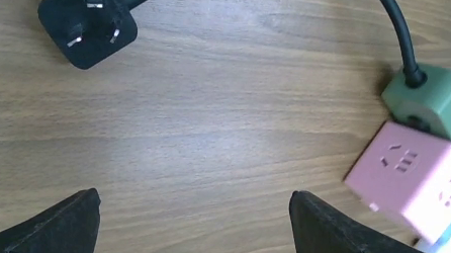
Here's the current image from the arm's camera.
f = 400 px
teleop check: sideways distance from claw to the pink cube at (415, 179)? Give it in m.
right by 0.146 m
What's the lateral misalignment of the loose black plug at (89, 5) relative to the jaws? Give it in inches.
left by 1.7 in
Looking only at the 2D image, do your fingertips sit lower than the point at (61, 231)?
no
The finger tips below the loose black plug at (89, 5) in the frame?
yes
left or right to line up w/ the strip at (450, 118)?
right
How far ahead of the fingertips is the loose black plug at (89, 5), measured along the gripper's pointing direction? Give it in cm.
6.9 cm
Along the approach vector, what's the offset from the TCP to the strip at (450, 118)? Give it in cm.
9.7 cm
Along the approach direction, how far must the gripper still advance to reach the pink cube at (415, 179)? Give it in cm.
7.4 cm
